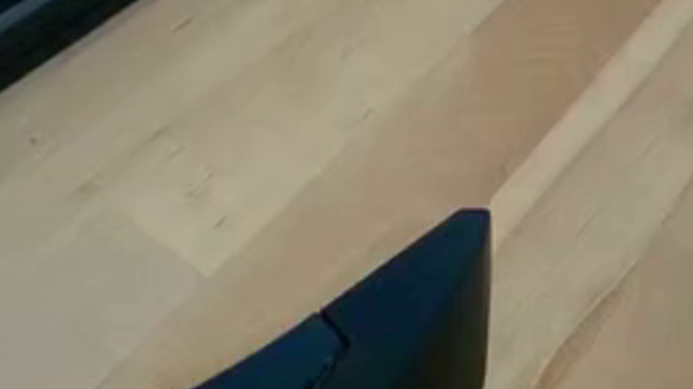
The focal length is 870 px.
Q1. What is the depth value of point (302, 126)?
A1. 28.5 cm

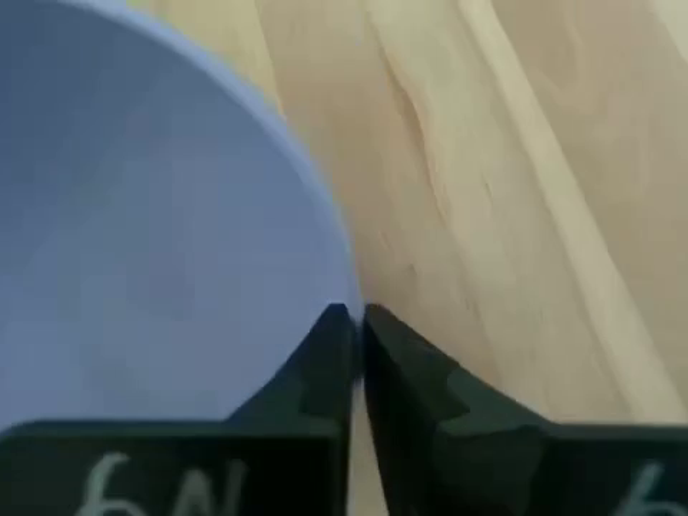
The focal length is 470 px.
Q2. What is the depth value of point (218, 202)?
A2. 12.4 cm

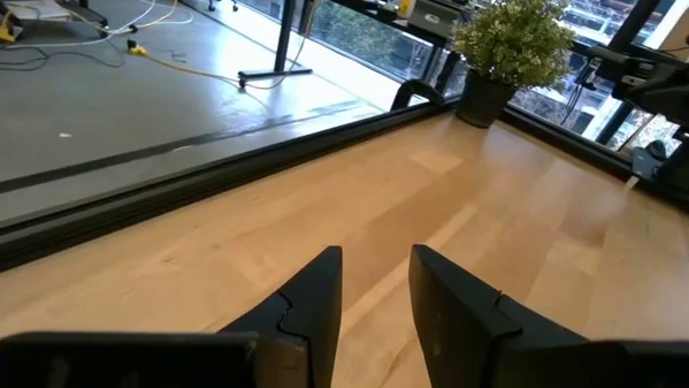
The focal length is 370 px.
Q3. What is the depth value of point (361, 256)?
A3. 30.4 cm

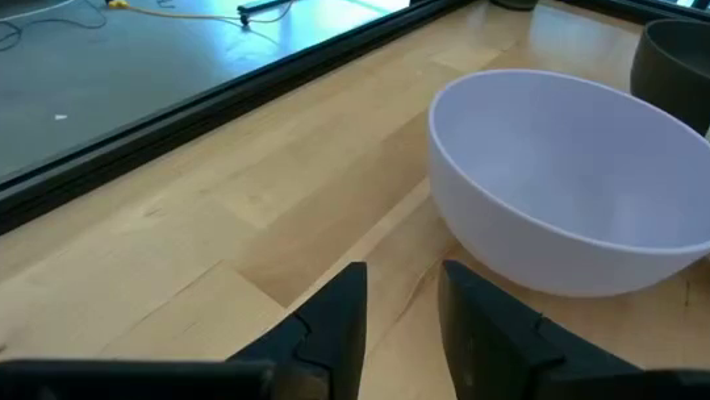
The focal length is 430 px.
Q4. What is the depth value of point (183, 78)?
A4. 211.5 cm

